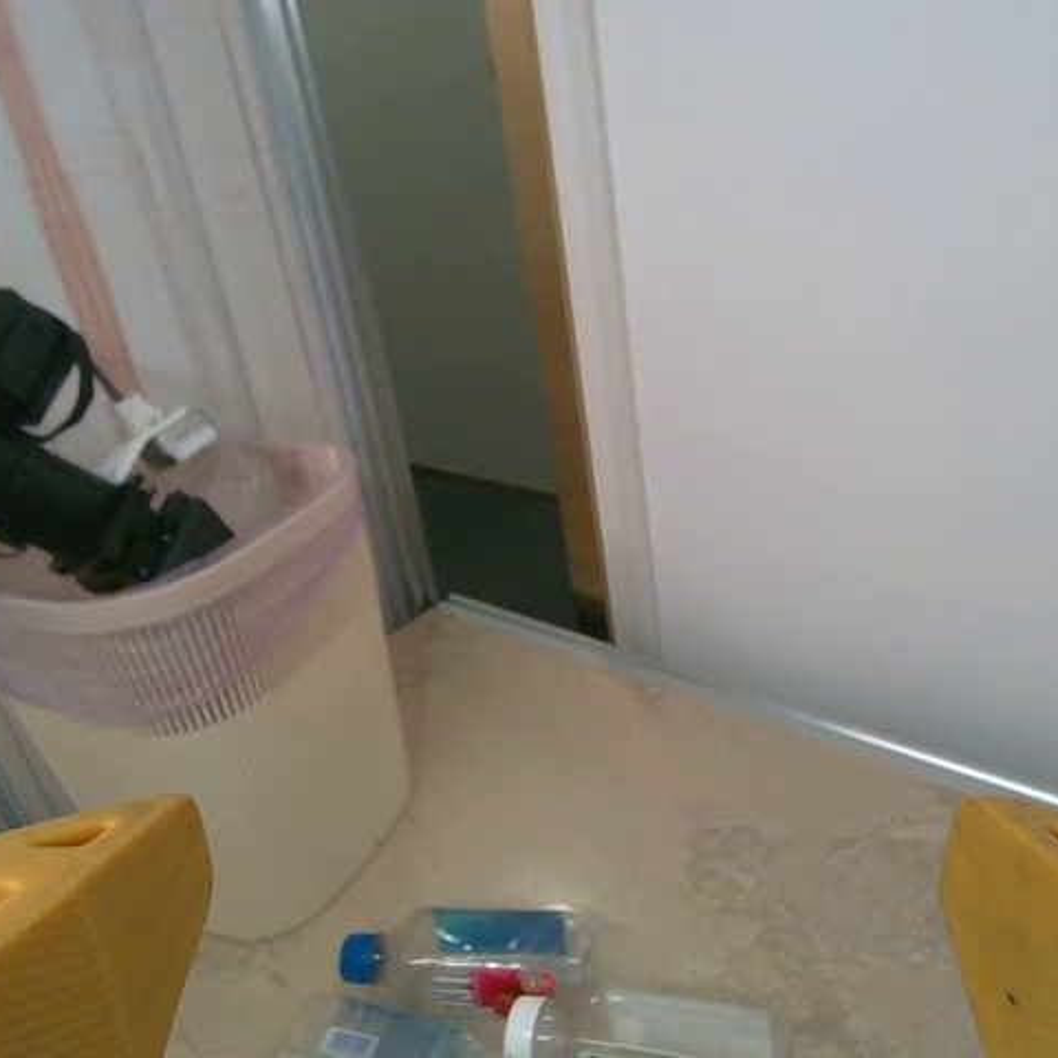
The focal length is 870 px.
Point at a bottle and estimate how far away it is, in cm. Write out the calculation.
Location: (452, 959)
Edges: (340, 963), (587, 963)
Apparent size = 587 - 340 = 247 px
True size ≈ 15.9 cm
Distance from the camera = focal length * true size / apparent size = 870 * 15.9 / 247 = 56.0 cm
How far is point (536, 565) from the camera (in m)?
2.685
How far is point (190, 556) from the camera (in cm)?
54.4
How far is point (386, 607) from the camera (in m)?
1.030
